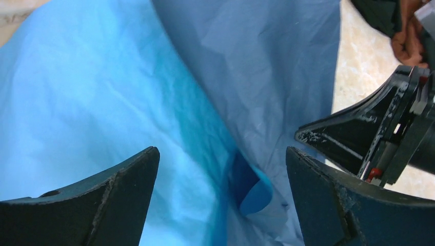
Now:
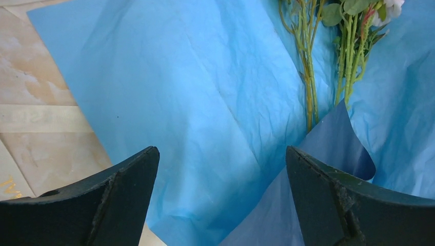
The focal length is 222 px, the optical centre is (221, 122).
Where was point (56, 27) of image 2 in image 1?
out of view
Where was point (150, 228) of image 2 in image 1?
hidden
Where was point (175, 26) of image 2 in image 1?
out of view
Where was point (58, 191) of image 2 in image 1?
on the gripper
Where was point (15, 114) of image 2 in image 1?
out of view
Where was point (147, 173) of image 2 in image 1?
on the gripper
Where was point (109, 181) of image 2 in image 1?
on the gripper
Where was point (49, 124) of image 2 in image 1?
out of view
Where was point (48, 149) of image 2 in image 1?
out of view
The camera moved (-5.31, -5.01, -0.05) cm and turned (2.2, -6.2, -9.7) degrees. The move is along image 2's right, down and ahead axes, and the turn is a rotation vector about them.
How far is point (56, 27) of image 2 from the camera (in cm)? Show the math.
In image 1: out of view, so can't triangulate
Estimated depth ≈ 20.9 cm
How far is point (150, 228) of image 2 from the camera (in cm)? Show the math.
In image 1: hidden, so can't triangulate
Estimated depth ≈ 21.2 cm
